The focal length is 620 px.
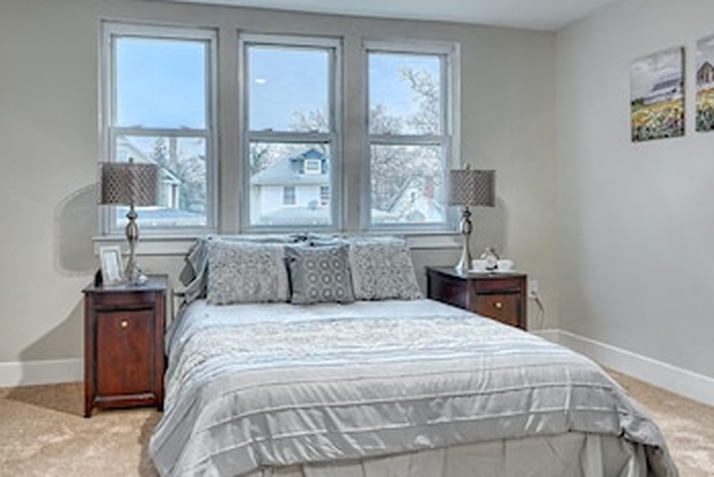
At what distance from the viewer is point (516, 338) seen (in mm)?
2647

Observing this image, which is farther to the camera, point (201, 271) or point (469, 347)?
point (201, 271)

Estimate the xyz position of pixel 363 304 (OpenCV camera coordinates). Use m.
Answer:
(0.03, 0.36, 3.59)

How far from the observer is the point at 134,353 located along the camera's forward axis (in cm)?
344

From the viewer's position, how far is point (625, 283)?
14.0ft

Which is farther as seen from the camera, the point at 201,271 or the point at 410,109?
the point at 410,109

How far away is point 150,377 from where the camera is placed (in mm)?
3462

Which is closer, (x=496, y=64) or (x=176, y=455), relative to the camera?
(x=176, y=455)

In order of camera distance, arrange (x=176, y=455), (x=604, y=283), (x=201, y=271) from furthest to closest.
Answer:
1. (x=604, y=283)
2. (x=201, y=271)
3. (x=176, y=455)

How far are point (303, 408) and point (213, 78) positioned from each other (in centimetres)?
276

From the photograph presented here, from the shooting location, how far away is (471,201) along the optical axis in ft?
13.8

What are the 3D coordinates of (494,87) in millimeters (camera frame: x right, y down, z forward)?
(1034, -1161, 4740)

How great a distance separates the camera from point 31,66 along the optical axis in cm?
379

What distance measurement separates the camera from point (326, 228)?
445cm

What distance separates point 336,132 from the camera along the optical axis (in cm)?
444

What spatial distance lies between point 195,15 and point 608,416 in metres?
3.38

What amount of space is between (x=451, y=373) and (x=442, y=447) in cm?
25

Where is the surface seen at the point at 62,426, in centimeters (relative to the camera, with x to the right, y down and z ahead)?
(-153, 97, 321)

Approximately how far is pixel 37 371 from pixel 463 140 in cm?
333

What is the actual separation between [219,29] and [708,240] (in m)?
3.27

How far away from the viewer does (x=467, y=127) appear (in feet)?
15.4

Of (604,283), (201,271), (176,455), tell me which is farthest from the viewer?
(604,283)

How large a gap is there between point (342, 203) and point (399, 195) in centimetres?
47
